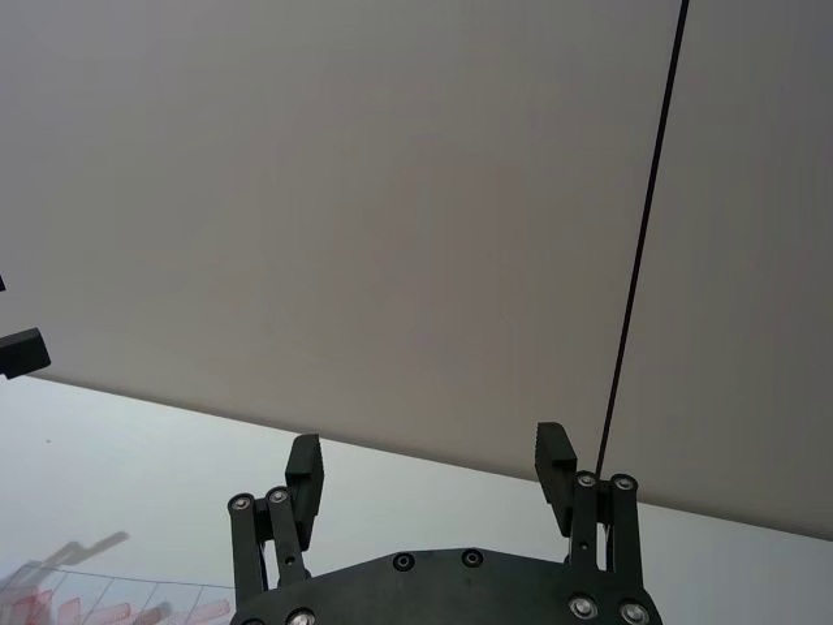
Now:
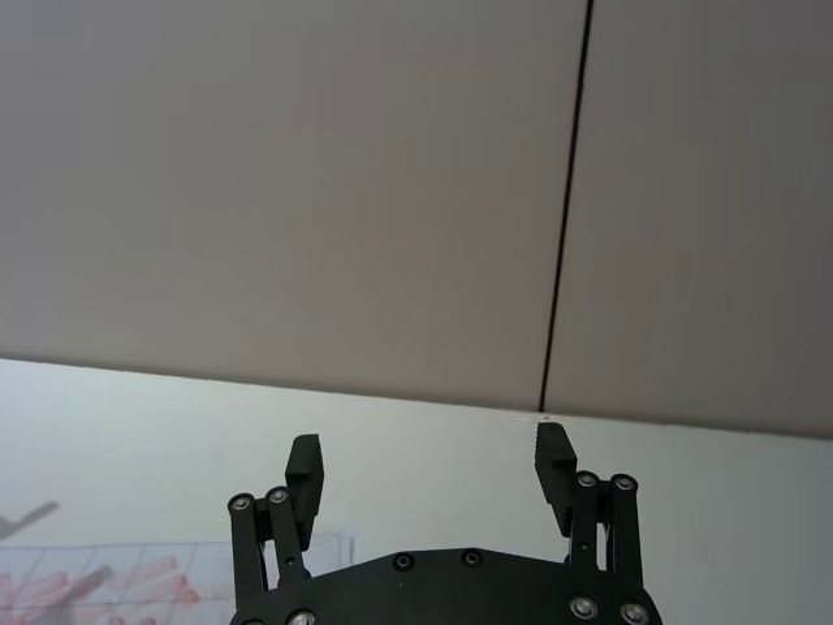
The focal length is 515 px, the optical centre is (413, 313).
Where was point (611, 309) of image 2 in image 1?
[672, 393]
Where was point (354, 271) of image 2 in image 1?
[419, 336]
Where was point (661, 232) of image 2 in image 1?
[727, 322]
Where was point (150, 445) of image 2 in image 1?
[212, 487]
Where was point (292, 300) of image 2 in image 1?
[357, 358]
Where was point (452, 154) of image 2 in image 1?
[522, 235]
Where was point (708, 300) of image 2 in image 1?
[775, 393]
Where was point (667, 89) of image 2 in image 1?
[736, 188]
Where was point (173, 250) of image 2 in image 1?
[253, 303]
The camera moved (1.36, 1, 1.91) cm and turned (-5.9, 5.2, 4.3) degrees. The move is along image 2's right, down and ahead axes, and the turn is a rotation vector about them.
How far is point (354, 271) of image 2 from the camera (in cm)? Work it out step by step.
In image 1: (419, 336)
Lens distortion: small
With the camera's turn undone = (419, 336) rotated by (5.9, -5.2, -4.3) degrees = (372, 284)
Disparity in x = 372 − 354 = 18 px
Pixels from centre = 372 − 413 = -41 px
Depth = (focal length × move right − pixels from centre × move ahead) ÷ disparity = (515 × 1.36 − (-41) × 1.91) ÷ 18 = (700.4 − (-78.31)) ÷ 18 = 778.71 ÷ 18 = 43.3 cm
